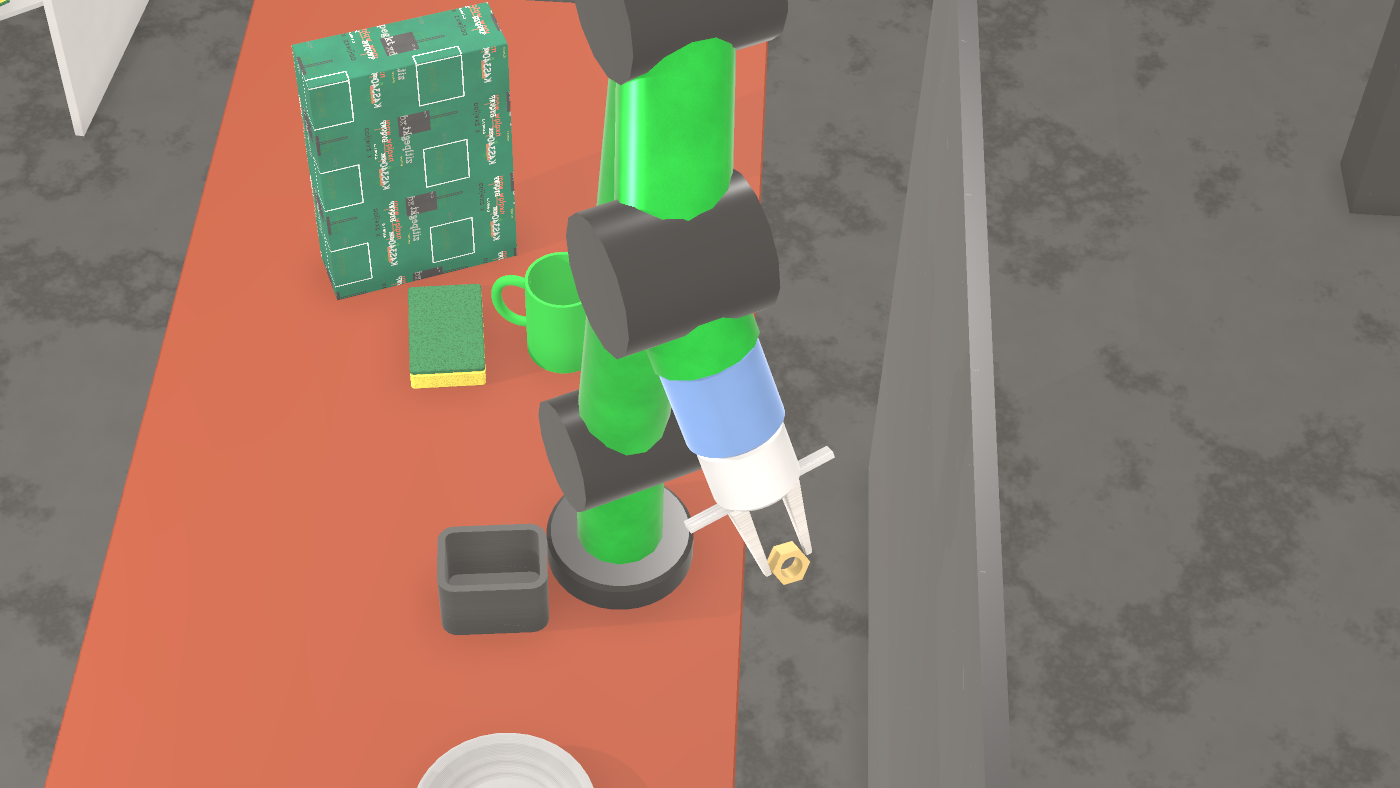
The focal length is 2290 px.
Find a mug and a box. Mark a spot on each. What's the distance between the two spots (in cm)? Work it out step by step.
Mug: at (548, 313), depth ≈ 216.5 cm
Box: at (409, 148), depth ≈ 216.3 cm
Difference in the image plane ≈ 20.3 cm
Depth difference = 216.5 - 216.3 = 0.2 cm
Straight-line distance = √(difference in the image plane² + depth difference²) = √(20.3² + 0.2²) = 20.3 cm
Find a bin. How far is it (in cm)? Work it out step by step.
Position in the image: (493, 579)
Opposite edges: (490, 525), (494, 633)
Size in pixels = √((494 - 490)² + (633 - 525)²) = 108 px
True size ≈ 9.5 cm
Depth = focal length · true size / size in pixels = 2290 · 9.5 / 108 = 201.4 cm
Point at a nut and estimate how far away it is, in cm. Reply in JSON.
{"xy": [793, 570], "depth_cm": 166.3}
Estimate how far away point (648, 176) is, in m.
1.48
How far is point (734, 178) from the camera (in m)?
1.50
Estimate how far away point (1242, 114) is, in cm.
370.9
